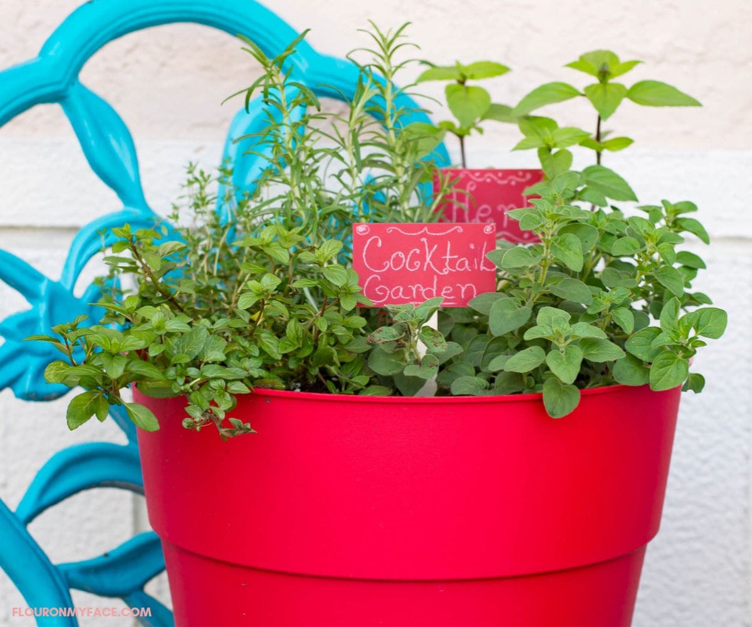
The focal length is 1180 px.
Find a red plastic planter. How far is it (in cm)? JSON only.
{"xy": [409, 510], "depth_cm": 69.9}
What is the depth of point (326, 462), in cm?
70.1
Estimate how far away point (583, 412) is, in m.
0.712
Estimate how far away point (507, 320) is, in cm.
73.8
